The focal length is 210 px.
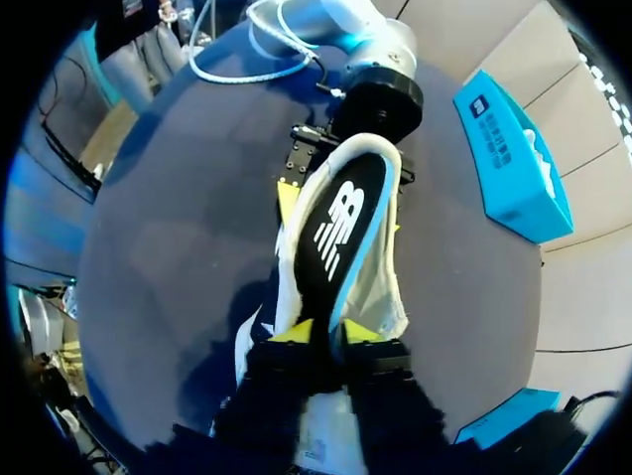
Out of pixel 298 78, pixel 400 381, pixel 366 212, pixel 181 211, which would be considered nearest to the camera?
pixel 400 381

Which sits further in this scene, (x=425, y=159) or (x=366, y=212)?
(x=425, y=159)

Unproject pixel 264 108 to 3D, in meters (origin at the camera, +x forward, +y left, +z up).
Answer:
(0.254, 0.077, 0.185)

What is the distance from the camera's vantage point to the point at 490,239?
279mm

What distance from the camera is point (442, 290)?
23.4 centimetres

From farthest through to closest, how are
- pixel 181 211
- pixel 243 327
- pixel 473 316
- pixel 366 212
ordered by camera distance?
pixel 473 316 > pixel 181 211 > pixel 243 327 > pixel 366 212

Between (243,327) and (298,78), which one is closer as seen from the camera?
(243,327)

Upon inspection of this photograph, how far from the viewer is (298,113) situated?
26.1 cm

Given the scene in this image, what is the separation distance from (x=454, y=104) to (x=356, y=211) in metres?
0.558

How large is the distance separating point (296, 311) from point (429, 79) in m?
0.638

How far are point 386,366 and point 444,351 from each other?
0.753 feet

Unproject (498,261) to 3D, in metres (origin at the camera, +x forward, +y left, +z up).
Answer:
(0.273, -0.333, -0.042)

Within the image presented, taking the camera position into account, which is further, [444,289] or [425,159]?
[425,159]

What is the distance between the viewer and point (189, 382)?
156 millimetres

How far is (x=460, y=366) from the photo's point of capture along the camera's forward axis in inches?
8.33

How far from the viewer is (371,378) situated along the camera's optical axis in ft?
0.219

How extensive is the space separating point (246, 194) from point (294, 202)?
0.078 meters

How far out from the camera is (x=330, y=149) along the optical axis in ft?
0.628

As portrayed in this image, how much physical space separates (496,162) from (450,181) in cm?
12.6

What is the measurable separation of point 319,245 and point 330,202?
0.027 m

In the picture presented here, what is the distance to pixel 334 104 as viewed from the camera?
27.9 centimetres

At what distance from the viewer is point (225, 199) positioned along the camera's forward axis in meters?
0.213

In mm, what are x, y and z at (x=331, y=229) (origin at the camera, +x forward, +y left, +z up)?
(114, -9, 5)
